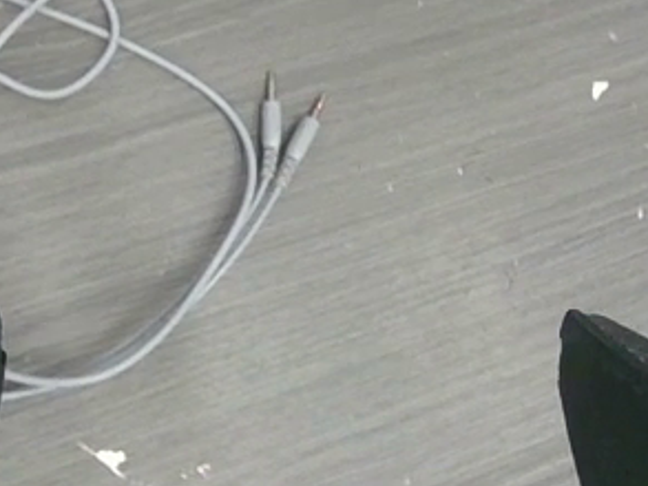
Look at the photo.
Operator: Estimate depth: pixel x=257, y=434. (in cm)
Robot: 41.1 centimeters
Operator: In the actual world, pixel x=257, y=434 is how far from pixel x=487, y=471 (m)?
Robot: 0.109 meters
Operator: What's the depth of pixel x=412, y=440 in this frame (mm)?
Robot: 431 millimeters
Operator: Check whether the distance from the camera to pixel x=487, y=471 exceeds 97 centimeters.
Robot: no
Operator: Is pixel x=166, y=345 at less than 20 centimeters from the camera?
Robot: no
